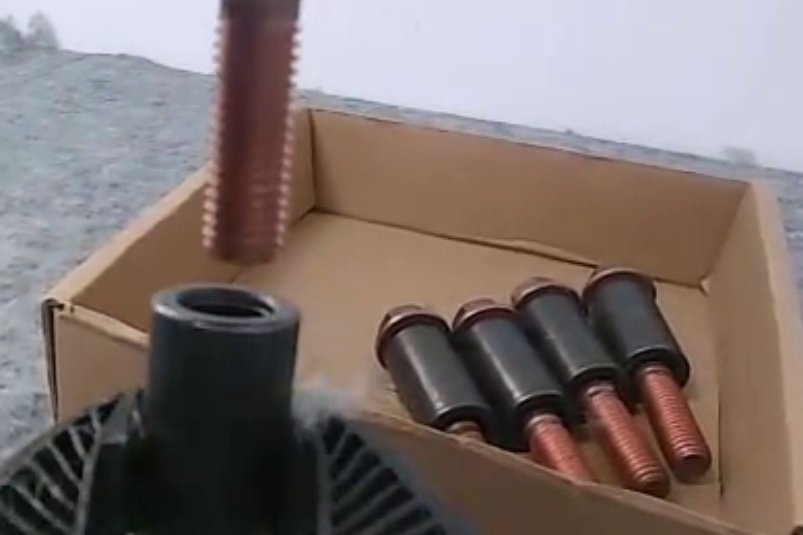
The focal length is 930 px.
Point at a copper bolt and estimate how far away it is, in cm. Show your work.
Pixel: (684, 443)
Edges: (646, 366), (699, 479)
Size in pixels = sqrt((699 - 646)^2 + (479 - 366)^2) = 125 px
Actual size: about 3.9 cm
Distance = focal length * actual size / size in pixels = 930 * 3.9 / 125 = 29.0 cm
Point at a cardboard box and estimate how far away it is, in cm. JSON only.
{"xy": [407, 211], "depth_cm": 41.4}
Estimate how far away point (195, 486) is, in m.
0.120
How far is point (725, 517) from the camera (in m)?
0.258
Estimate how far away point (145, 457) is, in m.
0.123
